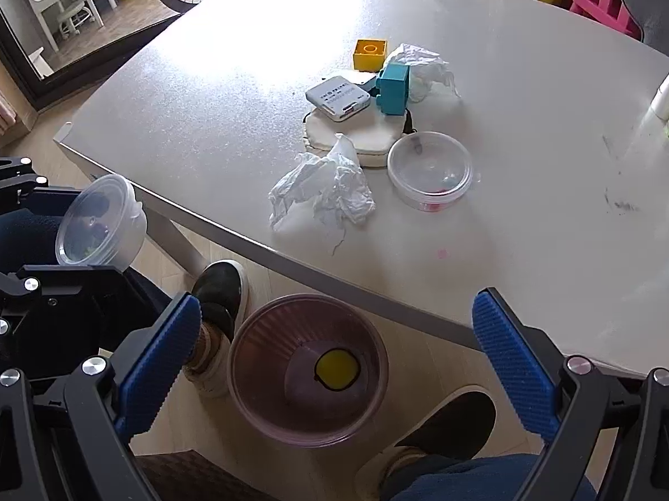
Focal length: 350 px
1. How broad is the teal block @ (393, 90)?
Around 2.7 cm
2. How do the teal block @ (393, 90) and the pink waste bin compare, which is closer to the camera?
The teal block
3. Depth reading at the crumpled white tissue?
Around 22.8 cm
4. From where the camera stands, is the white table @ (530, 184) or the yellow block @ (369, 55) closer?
The white table
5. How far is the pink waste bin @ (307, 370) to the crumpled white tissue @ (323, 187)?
Around 46.3 cm
